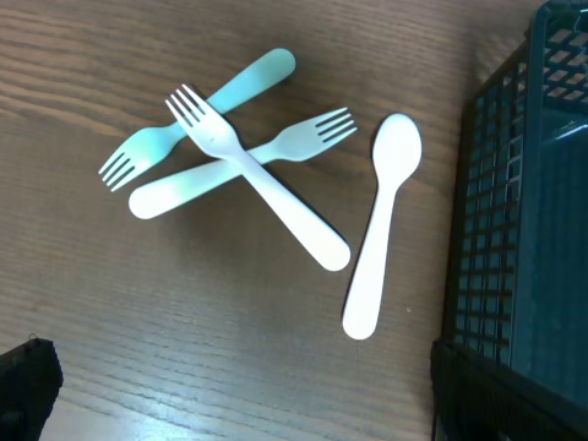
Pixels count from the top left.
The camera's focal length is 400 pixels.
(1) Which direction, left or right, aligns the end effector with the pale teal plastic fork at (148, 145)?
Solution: It's left for the pale teal plastic fork at (148, 145).
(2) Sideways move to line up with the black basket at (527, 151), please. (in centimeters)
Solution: Just about 14.7 centimeters right.
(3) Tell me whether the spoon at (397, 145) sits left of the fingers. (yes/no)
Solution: no
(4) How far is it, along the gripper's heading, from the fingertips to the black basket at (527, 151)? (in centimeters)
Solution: About 12.5 centimeters, forward only.
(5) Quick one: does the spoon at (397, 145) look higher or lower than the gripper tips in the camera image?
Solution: In the camera image, the spoon at (397, 145) appears higher than the gripper tips.
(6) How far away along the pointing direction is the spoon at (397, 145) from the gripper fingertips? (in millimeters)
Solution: It's 204 millimeters.
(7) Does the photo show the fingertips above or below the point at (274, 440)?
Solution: The fingertips appear above the point at (274, 440) in the photo.
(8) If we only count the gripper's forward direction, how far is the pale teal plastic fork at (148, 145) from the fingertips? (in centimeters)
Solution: The pale teal plastic fork at (148, 145): 19.2 centimeters.
